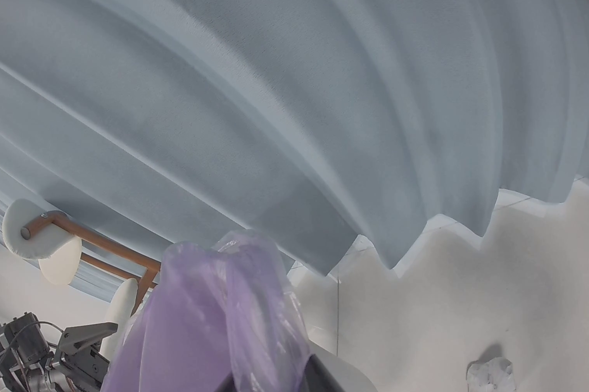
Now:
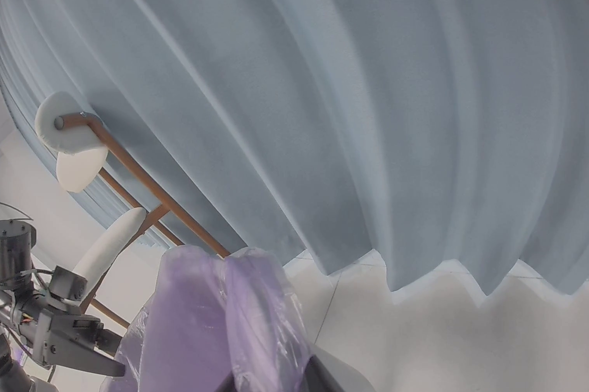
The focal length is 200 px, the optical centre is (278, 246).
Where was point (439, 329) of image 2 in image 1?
[449, 287]
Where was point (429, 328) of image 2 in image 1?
[438, 290]
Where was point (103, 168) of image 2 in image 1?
[83, 253]
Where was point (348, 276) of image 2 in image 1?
[345, 268]
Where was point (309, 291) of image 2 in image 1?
[315, 296]
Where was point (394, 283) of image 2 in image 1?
[386, 261]
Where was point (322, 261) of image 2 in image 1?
[314, 266]
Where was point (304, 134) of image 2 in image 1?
[248, 160]
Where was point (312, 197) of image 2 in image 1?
[280, 213]
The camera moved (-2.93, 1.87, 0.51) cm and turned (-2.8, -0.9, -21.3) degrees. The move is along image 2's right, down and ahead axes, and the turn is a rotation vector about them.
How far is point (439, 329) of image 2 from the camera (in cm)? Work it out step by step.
Same point in image 1: (449, 287)
Lens distortion: too large to triangulate
Estimated depth ~ 32.7 cm
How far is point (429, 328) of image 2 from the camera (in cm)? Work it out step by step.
Same point in image 1: (438, 290)
Lens distortion: too large to triangulate
Estimated depth ~ 34.2 cm
